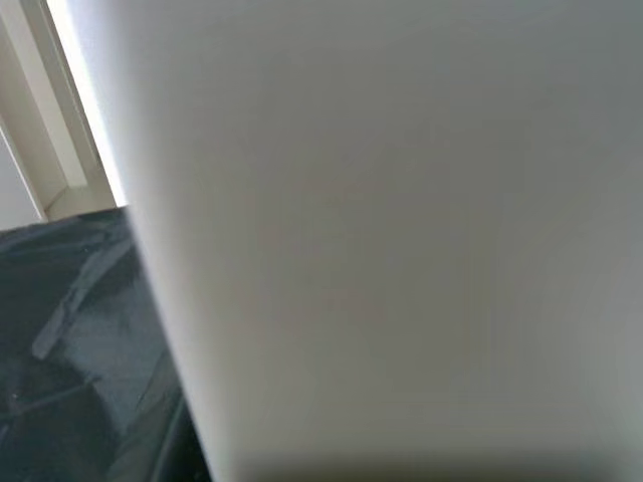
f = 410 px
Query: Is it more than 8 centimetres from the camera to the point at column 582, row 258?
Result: Nope
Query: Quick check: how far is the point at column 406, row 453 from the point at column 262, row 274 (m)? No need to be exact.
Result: That's roughly 0.05 metres.
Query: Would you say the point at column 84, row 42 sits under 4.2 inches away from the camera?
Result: Yep
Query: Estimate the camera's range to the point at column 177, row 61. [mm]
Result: Looks like 57 millimetres.
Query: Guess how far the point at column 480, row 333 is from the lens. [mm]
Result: Estimated at 69 millimetres.
